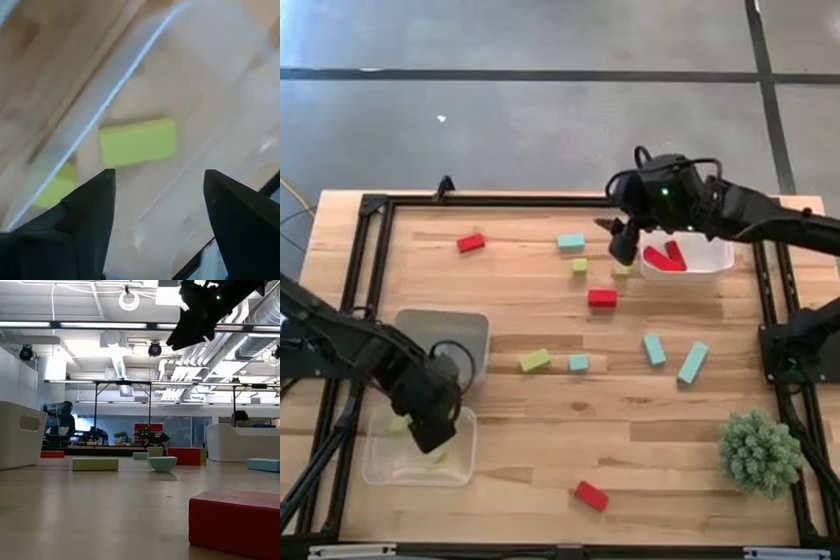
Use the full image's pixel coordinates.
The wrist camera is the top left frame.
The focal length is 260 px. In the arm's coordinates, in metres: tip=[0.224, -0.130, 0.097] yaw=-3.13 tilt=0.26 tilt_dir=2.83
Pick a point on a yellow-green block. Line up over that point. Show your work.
Yellow-green block: pixel (138, 141)
Where the gripper would land: (119, 104)
Offset right in the image ≈ 0.014 m
Offset up in the image ≈ -0.032 m
Image right, in the arm's axes = (cos(yaw), sin(yaw)) = (cos(-3.13), sin(-3.13)) = (-1.000, -0.012)
Image up, in the arm's axes = (-sin(yaw), cos(yaw)) = (0.012, -1.000)
Move = offset right × image right + offset up × image up = 0.014 × (-1.000, -0.012) + (-0.032) × (0.012, -1.000) = (-0.014, 0.032) m
New position = tip + move = (0.224, -0.130) + (-0.014, 0.032) = (0.210, -0.098) m
Length of the move = √((-0.014)² + 0.032²) = 0.035 m
Lined up before the move (within 0.02 m)? 0.035 ≥ 0.02, so no
